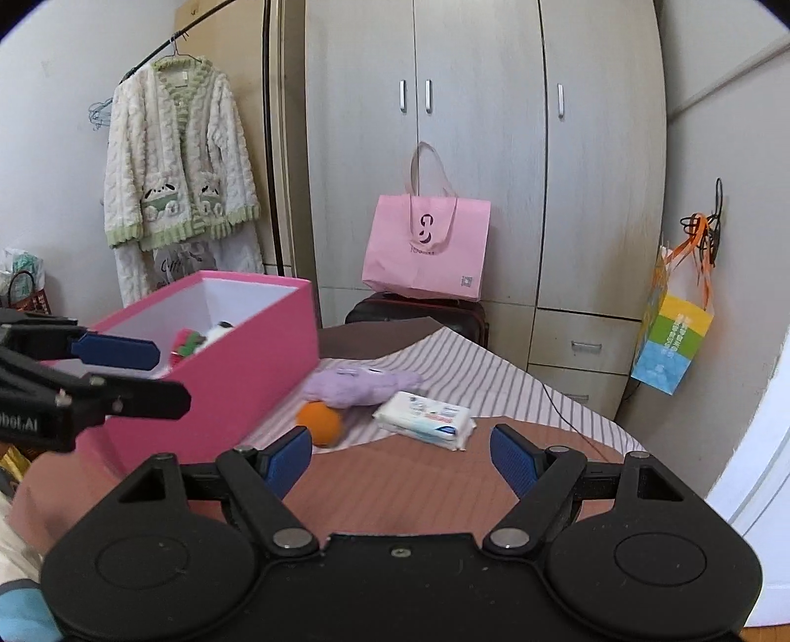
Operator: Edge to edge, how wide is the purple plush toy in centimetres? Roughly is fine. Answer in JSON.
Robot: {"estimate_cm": 4}
